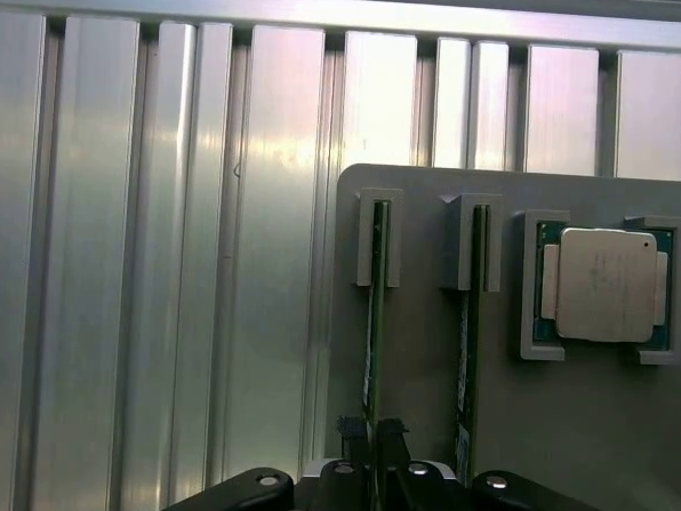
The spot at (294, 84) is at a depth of 19.5 cm.
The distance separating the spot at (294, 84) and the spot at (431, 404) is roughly 14.6 cm.
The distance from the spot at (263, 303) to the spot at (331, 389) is 4.5 cm.
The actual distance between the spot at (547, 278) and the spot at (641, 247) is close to 3.8 cm.
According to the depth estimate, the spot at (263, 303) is 19.0 cm from the camera.
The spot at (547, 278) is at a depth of 17.0 cm.
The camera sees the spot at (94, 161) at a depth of 19.3 cm.
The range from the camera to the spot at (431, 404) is 17.9 cm.
